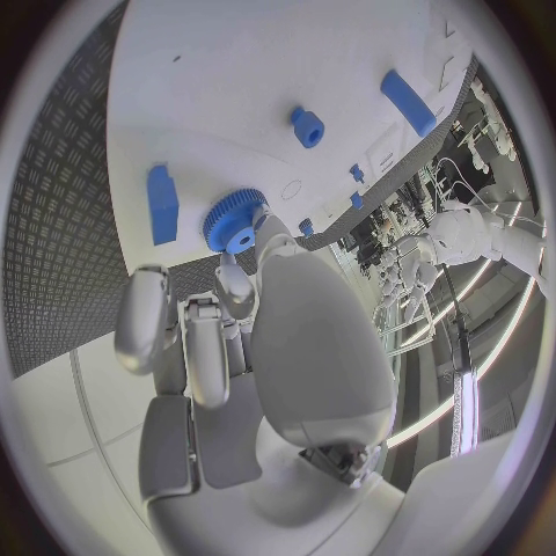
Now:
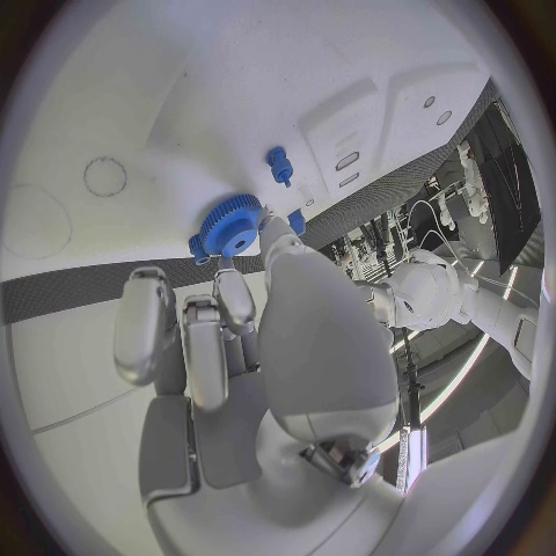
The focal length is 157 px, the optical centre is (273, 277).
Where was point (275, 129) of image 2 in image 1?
[356, 154]
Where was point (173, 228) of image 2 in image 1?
[298, 213]
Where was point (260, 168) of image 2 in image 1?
[346, 172]
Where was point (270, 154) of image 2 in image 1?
[352, 165]
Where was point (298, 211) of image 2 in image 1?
[357, 191]
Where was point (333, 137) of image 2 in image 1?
[380, 149]
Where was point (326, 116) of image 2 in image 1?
[377, 143]
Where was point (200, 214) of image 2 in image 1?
[314, 202]
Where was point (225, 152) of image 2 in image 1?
[337, 169]
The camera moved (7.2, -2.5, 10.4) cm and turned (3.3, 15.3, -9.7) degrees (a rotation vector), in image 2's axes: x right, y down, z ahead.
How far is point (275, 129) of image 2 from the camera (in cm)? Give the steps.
In image 1: (356, 154)
Lens distortion: too large to triangulate
Depth ~ 7.5 cm
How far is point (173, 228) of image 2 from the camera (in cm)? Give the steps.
In image 1: (298, 213)
Lens distortion: too large to triangulate
Depth ~ 11.4 cm
